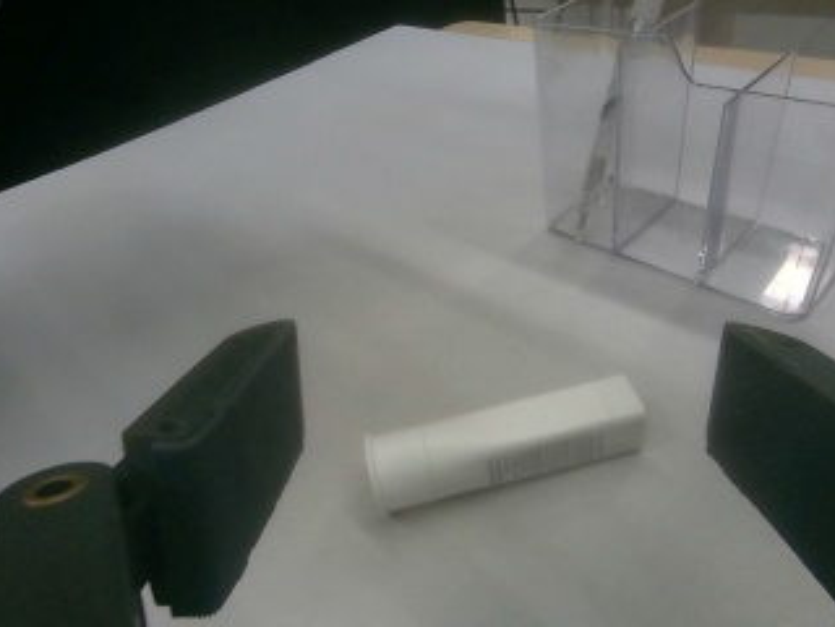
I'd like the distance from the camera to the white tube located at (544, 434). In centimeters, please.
17.6 cm

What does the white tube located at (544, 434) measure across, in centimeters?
2.4 cm

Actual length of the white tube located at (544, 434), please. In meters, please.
0.087 m

